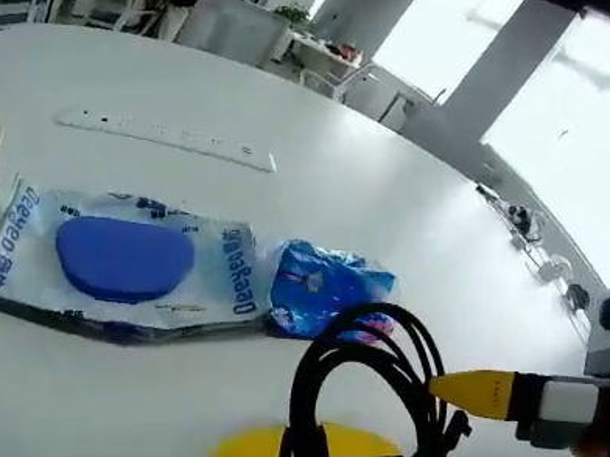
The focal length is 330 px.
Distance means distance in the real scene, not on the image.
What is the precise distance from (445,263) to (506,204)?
3.948 ft

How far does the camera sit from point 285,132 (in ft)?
1.855

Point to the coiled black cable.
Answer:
[364, 394]

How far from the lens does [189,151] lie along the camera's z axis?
1.235 feet

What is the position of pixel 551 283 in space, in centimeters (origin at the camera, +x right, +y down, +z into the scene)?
(92.6, 16.5, 96.6)

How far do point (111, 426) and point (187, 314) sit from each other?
0.295 ft

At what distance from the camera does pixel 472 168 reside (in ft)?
7.808

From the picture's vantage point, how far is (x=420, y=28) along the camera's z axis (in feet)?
10.806

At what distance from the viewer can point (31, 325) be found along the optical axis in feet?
0.480

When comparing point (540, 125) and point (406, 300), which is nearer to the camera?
point (406, 300)

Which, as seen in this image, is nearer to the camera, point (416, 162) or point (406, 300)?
point (406, 300)

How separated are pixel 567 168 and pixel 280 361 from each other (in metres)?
2.467

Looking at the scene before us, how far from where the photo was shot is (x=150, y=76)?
1.674ft

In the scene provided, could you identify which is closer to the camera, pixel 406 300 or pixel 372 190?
pixel 406 300

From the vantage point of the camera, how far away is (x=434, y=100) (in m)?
2.880

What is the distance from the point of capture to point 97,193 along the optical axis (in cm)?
24.1

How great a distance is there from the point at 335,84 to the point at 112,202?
2.911 metres

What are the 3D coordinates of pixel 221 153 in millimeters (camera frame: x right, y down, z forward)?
(-105, -99, 407)
